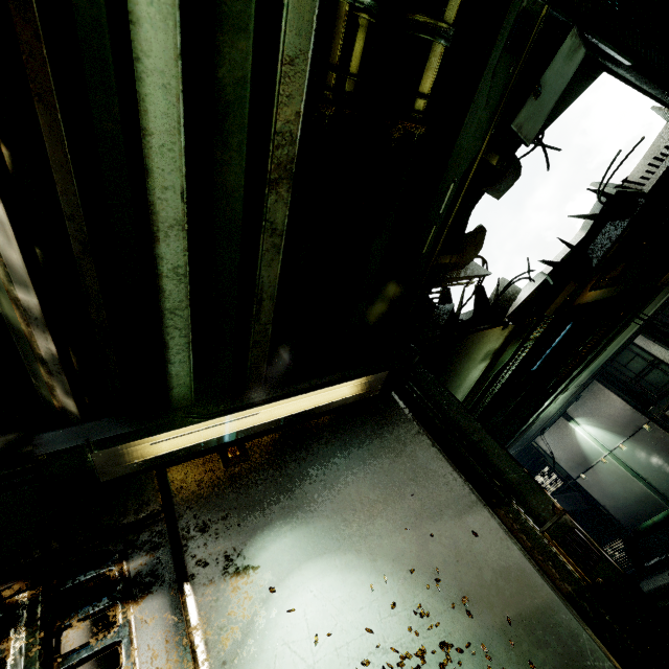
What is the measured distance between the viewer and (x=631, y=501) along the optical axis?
34.3 feet

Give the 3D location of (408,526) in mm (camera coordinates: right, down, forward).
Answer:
(391, 1017, 1773)

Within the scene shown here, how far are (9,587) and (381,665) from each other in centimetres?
143

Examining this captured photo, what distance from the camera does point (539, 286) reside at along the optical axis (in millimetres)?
4273

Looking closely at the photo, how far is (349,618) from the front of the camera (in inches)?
55.7

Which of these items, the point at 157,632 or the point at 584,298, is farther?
the point at 584,298

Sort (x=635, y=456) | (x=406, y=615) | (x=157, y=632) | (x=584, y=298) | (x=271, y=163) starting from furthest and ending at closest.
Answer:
(x=635, y=456) → (x=584, y=298) → (x=406, y=615) → (x=157, y=632) → (x=271, y=163)

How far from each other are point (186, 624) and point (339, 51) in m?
2.09

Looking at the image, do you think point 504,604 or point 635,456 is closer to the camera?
point 504,604

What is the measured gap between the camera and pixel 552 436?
12.2 metres

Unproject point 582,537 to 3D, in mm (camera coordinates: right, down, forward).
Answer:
(1450, 1187, 1953)

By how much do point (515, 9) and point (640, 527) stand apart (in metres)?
13.8

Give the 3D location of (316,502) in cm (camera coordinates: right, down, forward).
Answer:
(-10, 88, 176)

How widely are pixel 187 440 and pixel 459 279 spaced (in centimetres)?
245

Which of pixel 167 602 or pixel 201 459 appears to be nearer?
pixel 167 602

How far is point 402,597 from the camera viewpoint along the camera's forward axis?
1518 mm

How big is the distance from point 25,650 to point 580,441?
559 inches

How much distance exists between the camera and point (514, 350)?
4906 mm

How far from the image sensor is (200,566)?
1.44 meters

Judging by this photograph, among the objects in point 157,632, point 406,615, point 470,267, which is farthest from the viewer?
point 470,267

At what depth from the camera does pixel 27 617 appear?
1.21 metres

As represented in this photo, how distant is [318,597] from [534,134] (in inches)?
116

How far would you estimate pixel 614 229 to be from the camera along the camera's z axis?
13.5ft
